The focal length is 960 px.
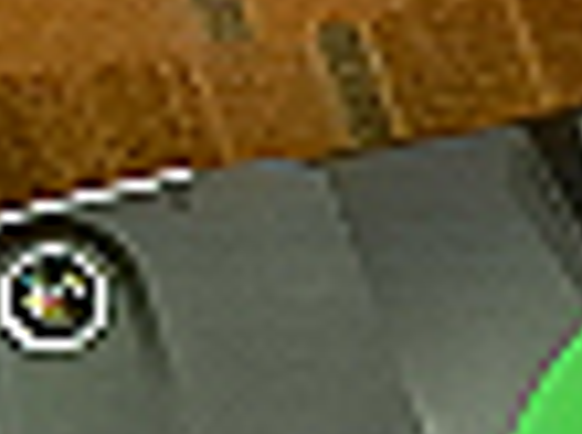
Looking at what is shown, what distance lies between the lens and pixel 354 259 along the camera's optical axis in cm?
54.6

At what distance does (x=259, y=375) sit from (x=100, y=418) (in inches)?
3.31

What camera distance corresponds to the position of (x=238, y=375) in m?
0.499

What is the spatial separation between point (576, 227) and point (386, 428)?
0.215 metres

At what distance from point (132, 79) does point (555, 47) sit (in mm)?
460

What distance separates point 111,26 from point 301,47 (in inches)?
7.00

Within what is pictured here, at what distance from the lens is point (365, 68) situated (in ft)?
3.092

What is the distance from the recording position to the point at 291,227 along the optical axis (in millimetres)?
541

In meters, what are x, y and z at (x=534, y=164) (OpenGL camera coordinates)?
(0.163, 0.035, -0.636)

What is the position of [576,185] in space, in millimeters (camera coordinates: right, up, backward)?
(190, 21, -628)

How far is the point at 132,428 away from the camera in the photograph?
1.550 feet

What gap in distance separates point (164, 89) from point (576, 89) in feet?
1.471

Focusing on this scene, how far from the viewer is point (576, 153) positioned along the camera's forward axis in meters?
0.630

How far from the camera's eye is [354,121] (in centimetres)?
92.0

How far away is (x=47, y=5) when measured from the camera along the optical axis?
852 mm

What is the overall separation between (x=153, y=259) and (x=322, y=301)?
0.095 meters

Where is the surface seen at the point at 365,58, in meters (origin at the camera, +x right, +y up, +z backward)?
(0.074, 0.154, -0.946)

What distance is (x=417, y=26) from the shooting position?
3.203 ft
